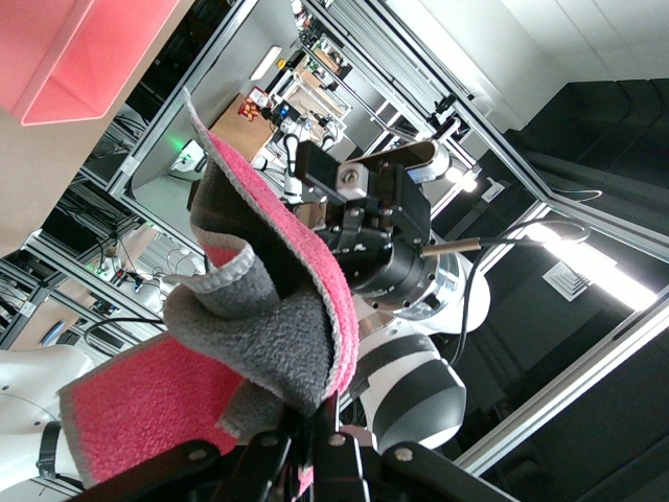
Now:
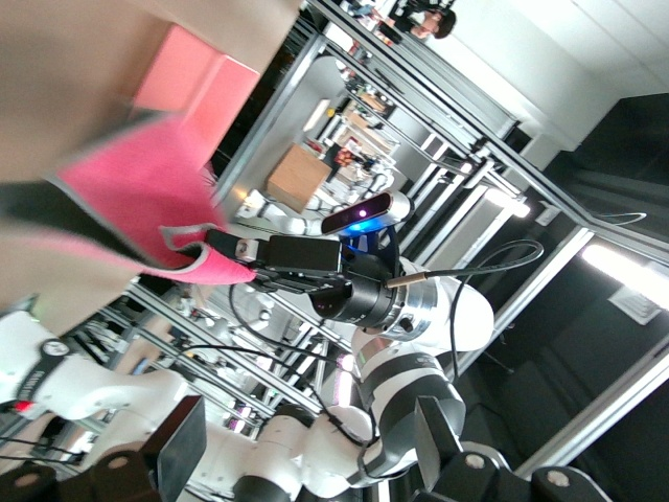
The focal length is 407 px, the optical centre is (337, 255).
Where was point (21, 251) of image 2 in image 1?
out of view
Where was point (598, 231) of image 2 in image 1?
[556, 207]
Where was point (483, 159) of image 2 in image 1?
[449, 119]
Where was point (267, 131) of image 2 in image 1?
[207, 70]
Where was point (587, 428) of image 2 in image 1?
[540, 410]
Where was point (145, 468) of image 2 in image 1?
on the gripper
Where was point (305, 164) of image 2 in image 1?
[252, 118]
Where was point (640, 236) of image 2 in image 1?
[600, 214]
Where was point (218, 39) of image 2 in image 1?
out of view
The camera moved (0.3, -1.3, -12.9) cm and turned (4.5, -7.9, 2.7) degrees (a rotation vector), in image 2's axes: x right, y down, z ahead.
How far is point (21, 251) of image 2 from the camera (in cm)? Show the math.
Same point in image 1: out of view, so can't triangulate
Estimated depth ≈ 72.3 cm
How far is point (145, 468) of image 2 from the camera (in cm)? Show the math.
Same point in image 1: it moves with the camera, so can't triangulate
Estimated depth ≈ 10.5 cm
